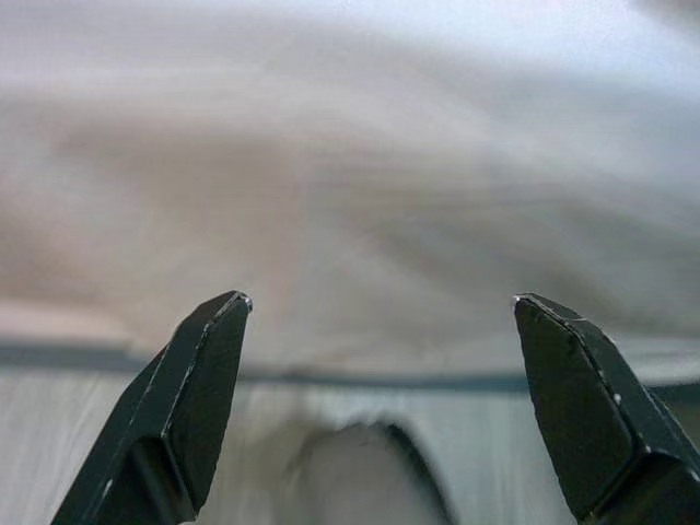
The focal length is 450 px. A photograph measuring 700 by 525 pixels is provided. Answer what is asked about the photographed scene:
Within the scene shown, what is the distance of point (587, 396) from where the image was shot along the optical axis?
0.249 feet

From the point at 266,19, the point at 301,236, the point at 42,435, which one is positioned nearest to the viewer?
the point at 266,19

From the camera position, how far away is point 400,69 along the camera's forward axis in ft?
0.478

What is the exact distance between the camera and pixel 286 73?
0.150m

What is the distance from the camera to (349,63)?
0.145m

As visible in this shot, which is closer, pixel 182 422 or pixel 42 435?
pixel 182 422

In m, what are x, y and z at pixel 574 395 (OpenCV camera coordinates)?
(0.040, 0.024, 0.080)

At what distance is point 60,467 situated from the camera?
453 millimetres

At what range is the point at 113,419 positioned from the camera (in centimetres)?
6.6

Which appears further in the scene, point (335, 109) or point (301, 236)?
point (301, 236)

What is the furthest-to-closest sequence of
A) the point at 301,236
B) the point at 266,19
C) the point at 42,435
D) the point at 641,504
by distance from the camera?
1. the point at 42,435
2. the point at 301,236
3. the point at 266,19
4. the point at 641,504

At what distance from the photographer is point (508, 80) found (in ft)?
0.479

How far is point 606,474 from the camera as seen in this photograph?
70mm

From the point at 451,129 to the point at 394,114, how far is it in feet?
0.071

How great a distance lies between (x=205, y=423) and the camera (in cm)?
7.9

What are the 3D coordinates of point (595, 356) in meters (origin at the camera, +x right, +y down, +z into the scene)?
(0.043, 0.017, 0.078)

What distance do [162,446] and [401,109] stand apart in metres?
0.130

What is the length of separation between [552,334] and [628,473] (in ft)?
0.097

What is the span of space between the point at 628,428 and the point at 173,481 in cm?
7.1

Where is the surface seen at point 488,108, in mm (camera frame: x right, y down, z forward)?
(47, -53, 153)

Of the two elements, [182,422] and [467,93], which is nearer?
[182,422]

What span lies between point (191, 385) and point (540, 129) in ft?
0.470

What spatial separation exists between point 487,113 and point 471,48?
23mm
